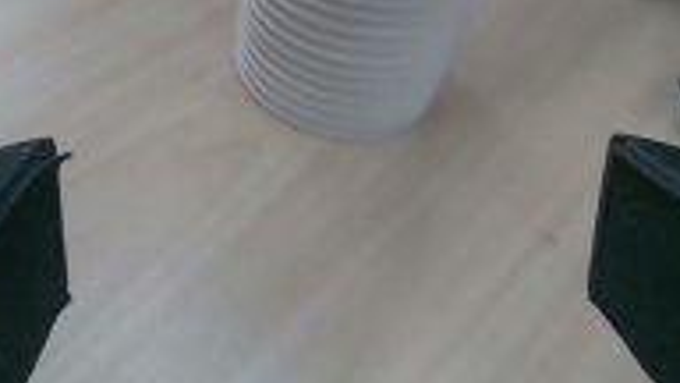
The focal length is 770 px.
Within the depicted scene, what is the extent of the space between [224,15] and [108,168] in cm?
8.4

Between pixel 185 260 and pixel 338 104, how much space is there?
69 millimetres

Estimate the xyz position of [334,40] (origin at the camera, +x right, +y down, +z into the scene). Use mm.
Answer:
(-2, -44, 223)

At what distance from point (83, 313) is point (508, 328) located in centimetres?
11.6

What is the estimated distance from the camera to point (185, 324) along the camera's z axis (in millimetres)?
202

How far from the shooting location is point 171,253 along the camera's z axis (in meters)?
0.214

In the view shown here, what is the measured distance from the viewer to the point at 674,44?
0.321m

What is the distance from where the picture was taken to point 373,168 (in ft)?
0.814

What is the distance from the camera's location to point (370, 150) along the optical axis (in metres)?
0.253

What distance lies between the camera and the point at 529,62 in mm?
297

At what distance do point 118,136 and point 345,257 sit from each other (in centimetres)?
8.0

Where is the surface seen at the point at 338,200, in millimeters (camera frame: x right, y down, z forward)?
(-1, 2, 238)

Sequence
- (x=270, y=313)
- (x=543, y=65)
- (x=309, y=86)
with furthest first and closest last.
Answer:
(x=543, y=65)
(x=309, y=86)
(x=270, y=313)

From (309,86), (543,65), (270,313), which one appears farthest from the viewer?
(543,65)

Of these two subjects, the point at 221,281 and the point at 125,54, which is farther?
the point at 125,54

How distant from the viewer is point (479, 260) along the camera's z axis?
0.769ft

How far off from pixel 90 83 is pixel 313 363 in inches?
4.68

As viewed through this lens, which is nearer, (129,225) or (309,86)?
(129,225)

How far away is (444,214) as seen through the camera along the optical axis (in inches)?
9.54

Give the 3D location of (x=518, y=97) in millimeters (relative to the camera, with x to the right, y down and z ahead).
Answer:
(63, -34, 284)

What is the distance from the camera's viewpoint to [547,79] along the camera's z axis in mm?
292

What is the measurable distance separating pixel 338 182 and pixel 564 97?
0.099 m

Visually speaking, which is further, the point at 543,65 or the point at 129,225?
the point at 543,65
